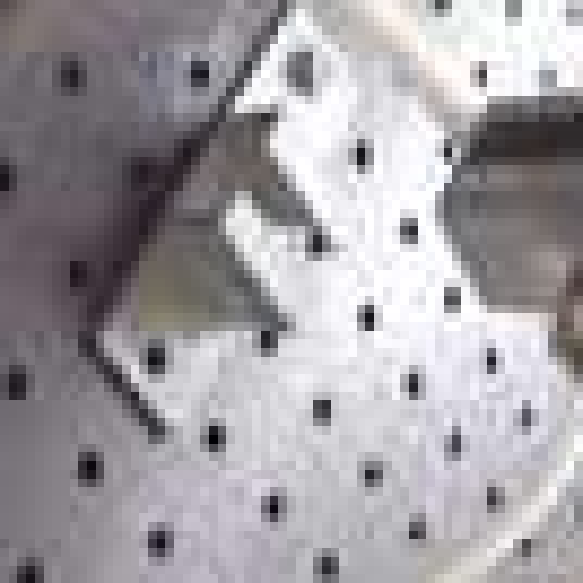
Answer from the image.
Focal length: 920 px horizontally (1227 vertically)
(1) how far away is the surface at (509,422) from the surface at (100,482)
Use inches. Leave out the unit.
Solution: 5.9
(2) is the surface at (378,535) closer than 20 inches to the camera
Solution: Yes.
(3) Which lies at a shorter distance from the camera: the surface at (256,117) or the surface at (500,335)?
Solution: surface at (256,117)
